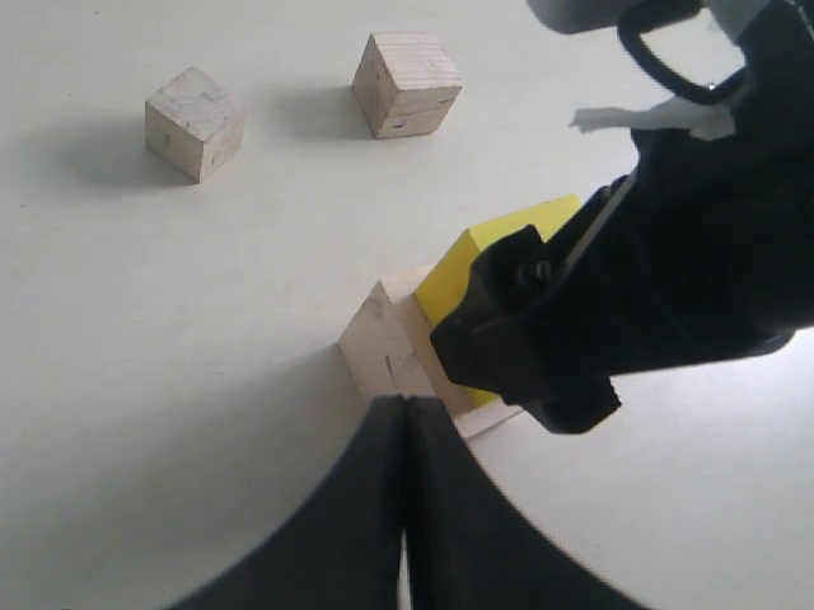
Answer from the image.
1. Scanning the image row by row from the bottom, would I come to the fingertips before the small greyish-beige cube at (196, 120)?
yes
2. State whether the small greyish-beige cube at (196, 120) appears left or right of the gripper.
left
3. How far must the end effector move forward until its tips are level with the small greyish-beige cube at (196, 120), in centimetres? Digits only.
25.0
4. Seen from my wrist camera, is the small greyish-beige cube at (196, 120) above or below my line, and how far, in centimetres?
up by 3.1
